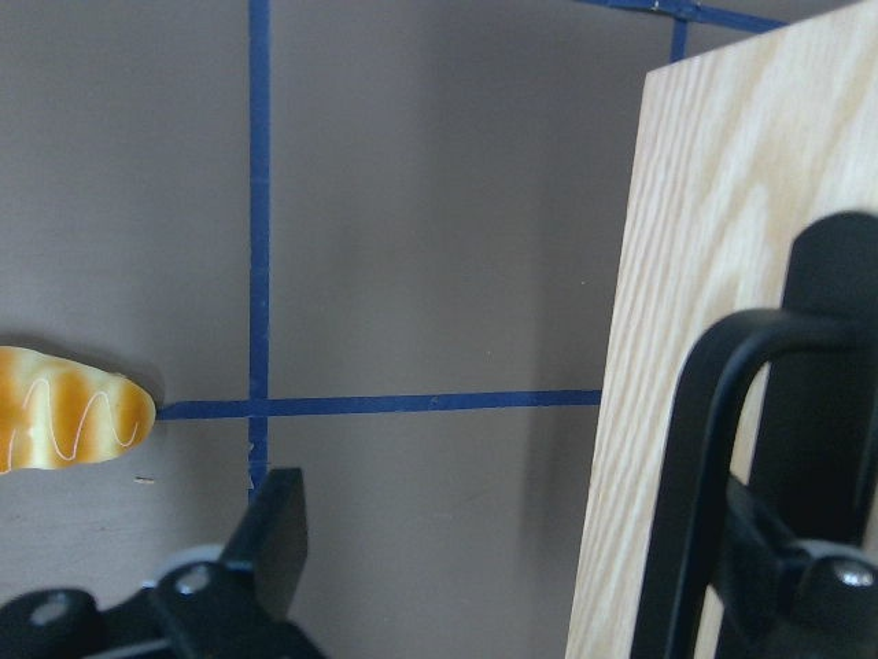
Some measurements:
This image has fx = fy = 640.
The camera sees the toy bread roll at a depth of 265 millimeters.
